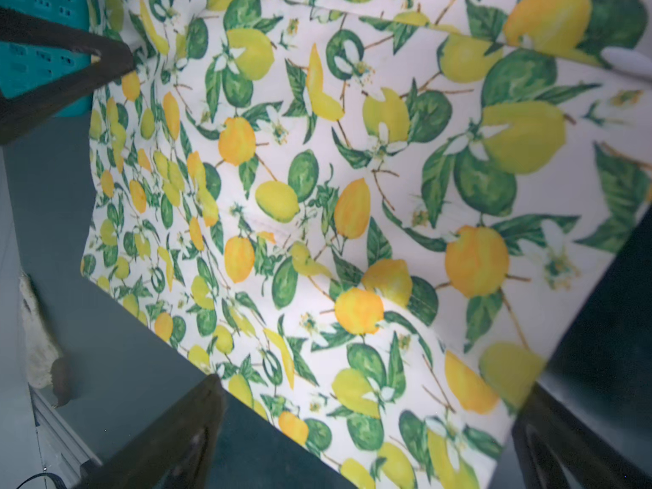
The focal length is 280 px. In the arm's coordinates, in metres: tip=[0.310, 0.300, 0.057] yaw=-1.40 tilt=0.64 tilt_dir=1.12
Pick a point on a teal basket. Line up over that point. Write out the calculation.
Teal basket: pixel (24, 67)
Going straight down, the gripper lands at: (389, 354)
Error right in the picture ≈ -0.261 m
Error up in the picture ≈ 0.144 m
Picture right, in the arm's axes = (cos(yaw), sin(yaw)) = (cos(-1.40), sin(-1.40)) = (0.170, -0.985)
Picture up, in the arm's axes = (-sin(yaw), cos(yaw)) = (0.985, 0.170)
Move = error right * picture right + error up * picture up = -0.261 * (0.170, -0.985) + 0.144 * (0.985, 0.170) = (0.097, 0.282) m
New position = tip + move = (0.310, 0.300) + (0.097, 0.282) = (0.407, 0.582) m
Distance to move = sqrt(0.097^2 + 0.282^2) = 0.298 m
Already lined up (within 0.02 m)? 0.298 >= 0.02, so no
